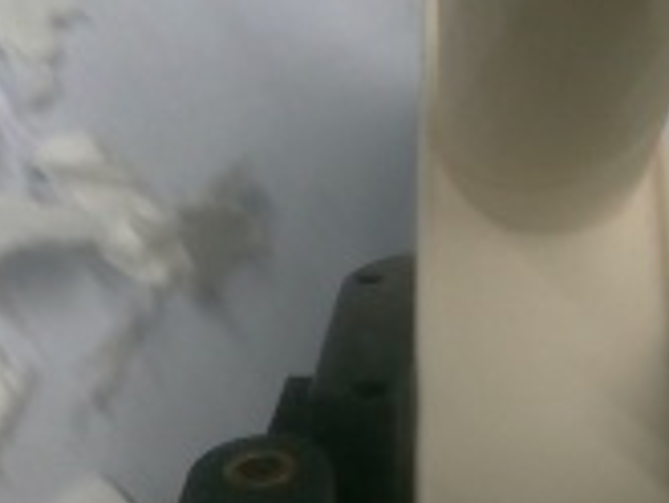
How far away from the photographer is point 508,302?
0.090 meters

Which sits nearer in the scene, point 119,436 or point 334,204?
point 119,436

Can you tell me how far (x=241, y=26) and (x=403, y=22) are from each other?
0.128 feet

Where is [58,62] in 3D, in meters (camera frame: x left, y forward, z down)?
(0.049, 0.172, -0.034)

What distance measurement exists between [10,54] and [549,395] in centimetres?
12.6

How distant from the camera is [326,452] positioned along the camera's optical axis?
0.080m

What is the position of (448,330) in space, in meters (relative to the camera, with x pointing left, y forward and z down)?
(-0.012, 0.089, 0.008)

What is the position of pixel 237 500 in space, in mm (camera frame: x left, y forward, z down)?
(7, 69, 19)

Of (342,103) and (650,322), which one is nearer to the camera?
(650,322)

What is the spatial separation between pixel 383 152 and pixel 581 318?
105mm

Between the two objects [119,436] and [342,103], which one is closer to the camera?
[119,436]

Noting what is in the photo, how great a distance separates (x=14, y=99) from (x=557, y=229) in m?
0.110

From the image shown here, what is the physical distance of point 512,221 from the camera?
0.309 ft

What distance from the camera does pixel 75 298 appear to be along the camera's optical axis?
153 millimetres

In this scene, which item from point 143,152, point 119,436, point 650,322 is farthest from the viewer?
point 143,152

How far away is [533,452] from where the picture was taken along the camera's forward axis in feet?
0.266

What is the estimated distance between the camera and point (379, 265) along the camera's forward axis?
11.2cm

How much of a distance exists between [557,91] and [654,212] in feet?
0.070

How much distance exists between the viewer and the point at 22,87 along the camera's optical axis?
16.7 cm

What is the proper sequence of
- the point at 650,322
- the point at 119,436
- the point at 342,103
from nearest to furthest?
1. the point at 650,322
2. the point at 119,436
3. the point at 342,103

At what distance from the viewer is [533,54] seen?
0.260ft

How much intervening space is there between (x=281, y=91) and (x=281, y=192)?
0.079 feet

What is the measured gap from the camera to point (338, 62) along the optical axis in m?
0.195
